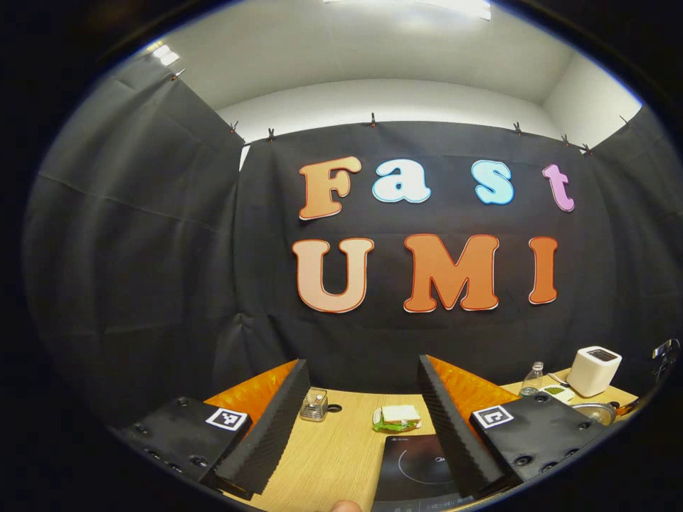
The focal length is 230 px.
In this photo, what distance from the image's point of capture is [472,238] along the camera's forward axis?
2.573 feet

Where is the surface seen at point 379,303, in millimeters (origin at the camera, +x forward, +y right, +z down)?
(849, 145, 207)

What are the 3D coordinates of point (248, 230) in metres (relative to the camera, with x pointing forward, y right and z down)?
(1.040, -0.454, -0.144)

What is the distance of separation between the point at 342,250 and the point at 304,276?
0.208 m

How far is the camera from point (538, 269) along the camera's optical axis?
68.9cm

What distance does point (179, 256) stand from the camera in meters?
0.656

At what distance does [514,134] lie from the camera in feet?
2.618

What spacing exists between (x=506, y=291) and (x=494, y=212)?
37.5cm

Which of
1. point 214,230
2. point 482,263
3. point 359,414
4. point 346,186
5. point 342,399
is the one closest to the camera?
point 359,414

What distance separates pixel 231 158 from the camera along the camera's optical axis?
102.4 centimetres

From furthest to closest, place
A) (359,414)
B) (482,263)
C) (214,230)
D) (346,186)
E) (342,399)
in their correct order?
(346,186) → (214,230) → (482,263) → (342,399) → (359,414)

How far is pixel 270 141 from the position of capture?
1.195 m

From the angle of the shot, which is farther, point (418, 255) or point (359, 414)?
point (418, 255)

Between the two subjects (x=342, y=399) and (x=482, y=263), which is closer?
(x=342, y=399)

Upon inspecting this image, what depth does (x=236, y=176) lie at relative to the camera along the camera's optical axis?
3.551ft

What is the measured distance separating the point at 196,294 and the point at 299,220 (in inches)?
22.83

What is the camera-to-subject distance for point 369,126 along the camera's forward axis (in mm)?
1048

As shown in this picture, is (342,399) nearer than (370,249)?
Yes

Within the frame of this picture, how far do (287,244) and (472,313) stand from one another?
861 mm

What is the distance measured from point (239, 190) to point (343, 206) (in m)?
0.588

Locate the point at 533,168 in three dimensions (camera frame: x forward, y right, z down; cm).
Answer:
(74.3, 94.4, -50.8)

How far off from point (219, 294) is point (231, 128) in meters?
1.003

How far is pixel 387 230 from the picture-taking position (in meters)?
0.898
